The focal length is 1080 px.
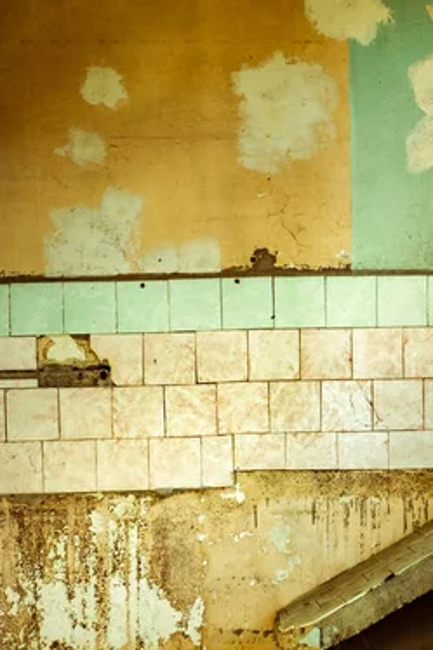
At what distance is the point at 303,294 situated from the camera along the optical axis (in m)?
4.07

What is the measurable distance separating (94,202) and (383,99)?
115cm

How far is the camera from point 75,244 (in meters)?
4.07

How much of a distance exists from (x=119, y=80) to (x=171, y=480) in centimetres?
150

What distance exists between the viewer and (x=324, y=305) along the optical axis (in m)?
4.08

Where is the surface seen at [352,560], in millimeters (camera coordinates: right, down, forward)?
(519, 902, 4104)

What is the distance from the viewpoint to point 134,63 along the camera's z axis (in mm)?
4060

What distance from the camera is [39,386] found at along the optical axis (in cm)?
406

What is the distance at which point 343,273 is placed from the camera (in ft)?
13.4

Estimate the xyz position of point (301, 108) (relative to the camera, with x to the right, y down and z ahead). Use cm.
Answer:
(32, -81, 408)

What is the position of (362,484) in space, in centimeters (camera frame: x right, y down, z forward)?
(56, 61, 410)

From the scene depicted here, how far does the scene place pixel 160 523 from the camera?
4102mm

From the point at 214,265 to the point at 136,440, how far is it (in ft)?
2.37

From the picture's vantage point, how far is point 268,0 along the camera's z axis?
407 centimetres

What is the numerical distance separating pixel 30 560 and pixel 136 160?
5.10ft

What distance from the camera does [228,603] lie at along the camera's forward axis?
410 centimetres

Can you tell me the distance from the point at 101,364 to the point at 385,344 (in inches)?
42.1

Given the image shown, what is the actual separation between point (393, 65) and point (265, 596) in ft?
6.80
